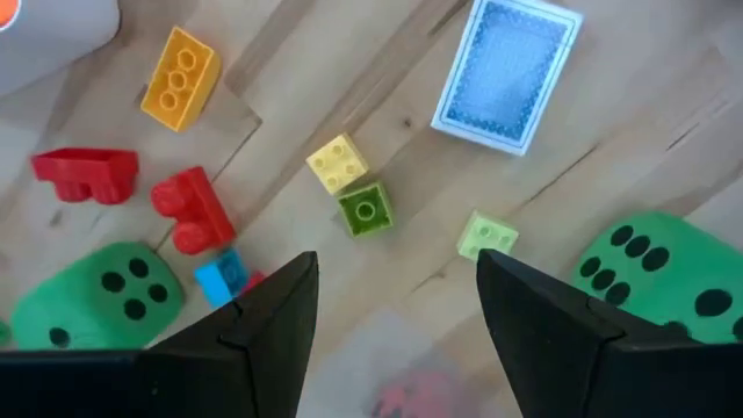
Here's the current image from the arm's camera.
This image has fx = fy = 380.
Question: Which way must the camera pan, left or right, for the yellow block located at 189,65 to leave the frame without ever passing the middle?
Answer: right

Question: Which side edge, right or left, would the yellow block located at 189,65 leave the frame through if it took the longest horizontal path out?
Answer: right

Question: Would the blue block located at 223,274 sit on the right once the photo is rotated through 180 degrees?
Answer: yes

Question: If a waterline drawn on the image rose steadily from its bottom edge, which of the blue block located at 223,274 or the yellow block located at 189,65 would it reach first?
Answer: the blue block

